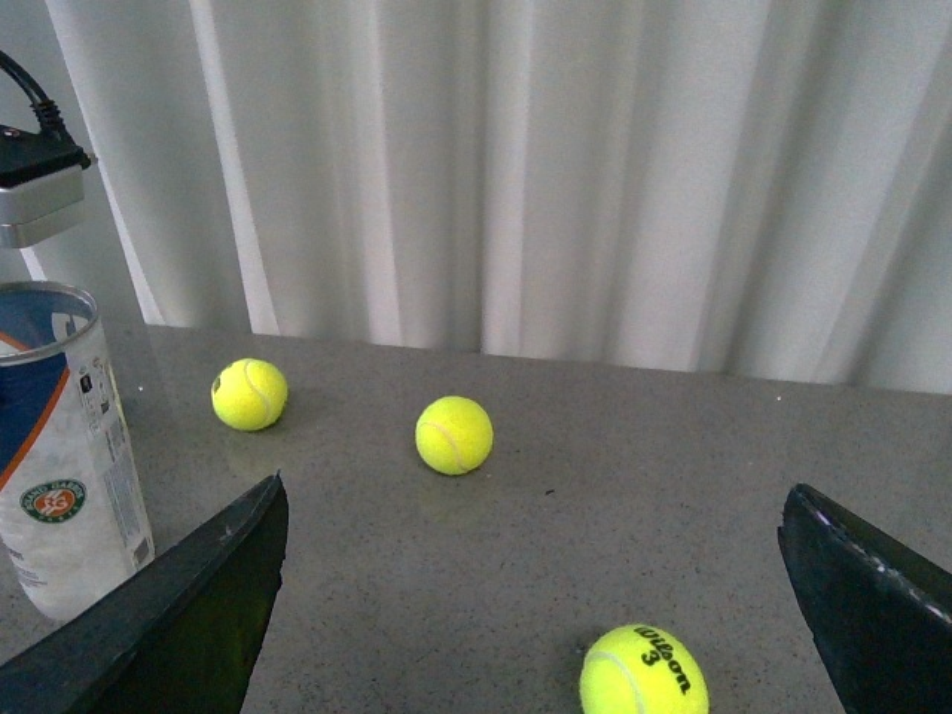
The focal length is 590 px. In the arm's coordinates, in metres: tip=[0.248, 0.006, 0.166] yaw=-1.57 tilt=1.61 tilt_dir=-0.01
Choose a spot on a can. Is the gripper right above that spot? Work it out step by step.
Can: pixel (60, 461)
Spot straight below the gripper: below the image
Offset right in the image ≈ -0.229 m
Offset up in the image ≈ 0.171 m
Image right, in the arm's axes = (cos(yaw), sin(yaw)) = (cos(-1.57), sin(-1.57)) = (0.001, -1.000)
Image up, in the arm's axes = (-sin(yaw), cos(yaw)) = (1.000, 0.001)
Move = offset right × image right + offset up × image up = -0.229 × (0.001, -1.000) + 0.171 × (1.000, 0.001) = (0.171, 0.229) m
Target = tip + move = (0.248, 0.006) + (0.171, 0.229) = (0.419, 0.235) m
Distance to move = √(0.171² + 0.229²) = 0.286 m
Lined up (within 0.02 m)? 0.286 ≥ 0.02, so no
